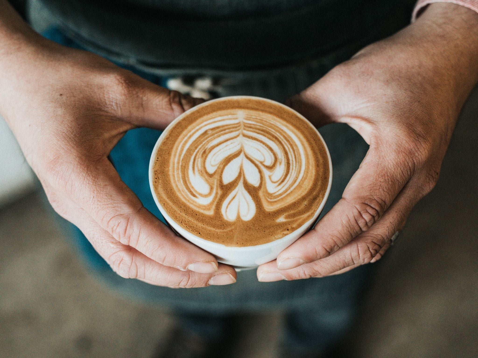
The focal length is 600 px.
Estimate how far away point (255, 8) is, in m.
0.385
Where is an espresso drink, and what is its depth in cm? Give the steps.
Location: (241, 171)
Edges: (152, 173), (329, 171)
Size in the image = √((329 − 152)² + (173 − 171)²) = 177 px
Actual size ≈ 9.8 cm
Distance = focal length × actual size ÷ size in the image = 600 × 9.8 ÷ 177 = 33.2 cm
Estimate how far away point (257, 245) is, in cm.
31.0
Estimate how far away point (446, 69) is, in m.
0.363
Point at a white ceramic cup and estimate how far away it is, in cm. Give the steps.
Location: (241, 252)
Edges: (162, 133), (278, 253)
Size in the image = √((278 − 162)² + (253 − 133)²) = 167 px
Actual size ≈ 8.8 cm
Distance = focal length × actual size ÷ size in the image = 600 × 8.8 ÷ 167 = 31.6 cm
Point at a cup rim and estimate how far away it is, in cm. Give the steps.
Location: (218, 244)
Edges: (149, 158), (327, 197)
Size in the image = √((327 − 149)² + (197 − 158)²) = 182 px
Actual size ≈ 9.6 cm
Distance = focal length × actual size ÷ size in the image = 600 × 9.6 ÷ 182 = 31.6 cm
